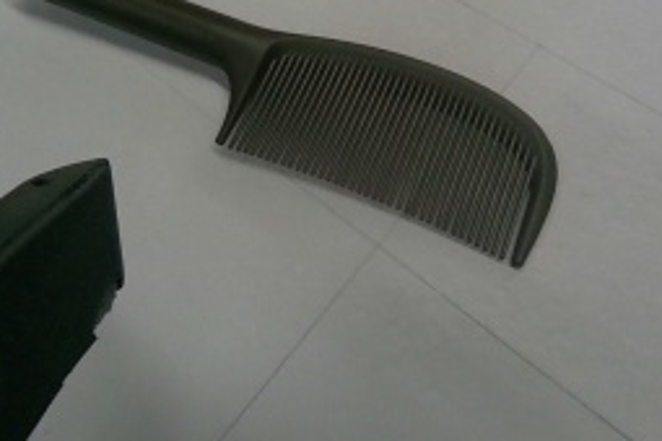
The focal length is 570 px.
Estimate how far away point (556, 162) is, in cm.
18.2
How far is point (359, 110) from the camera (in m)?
0.189
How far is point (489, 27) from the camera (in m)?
0.206
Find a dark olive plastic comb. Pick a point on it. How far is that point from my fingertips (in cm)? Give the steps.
Where the fingertips would meet: at (389, 182), depth: about 11.2 cm
Dark olive plastic comb: at (346, 112), depth: about 18.9 cm
Ahead = object depth - fingertip depth = 18.9 - 11.2 = 7.7 cm
Right of the fingertips: about -0.8 cm
Down from the fingertips: about -1.9 cm
Total distance = sqrt(ahead^2 + right^2 + down^2) = sqrt(7.7^2 + (-0.8)^2 + (-1.9)^2) = 8.0 cm
